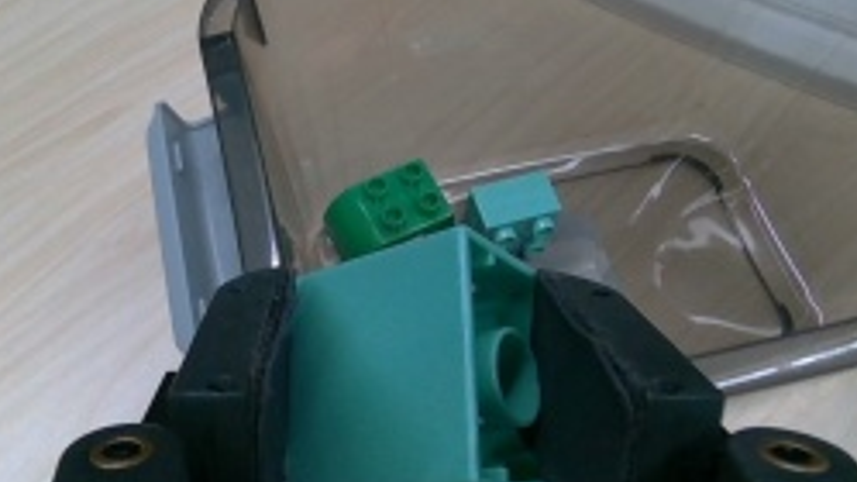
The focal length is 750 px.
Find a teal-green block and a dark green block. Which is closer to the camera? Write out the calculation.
Teal-green block: pixel (404, 383), depth ≈ 9.0 cm
Dark green block: pixel (390, 204), depth ≈ 30.3 cm
Comparison: 9.0 < 30.3
Answer: teal-green block
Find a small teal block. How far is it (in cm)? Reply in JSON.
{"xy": [514, 204], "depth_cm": 29.2}
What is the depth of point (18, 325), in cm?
31.8
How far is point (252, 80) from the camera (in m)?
0.23
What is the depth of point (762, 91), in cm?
35.6
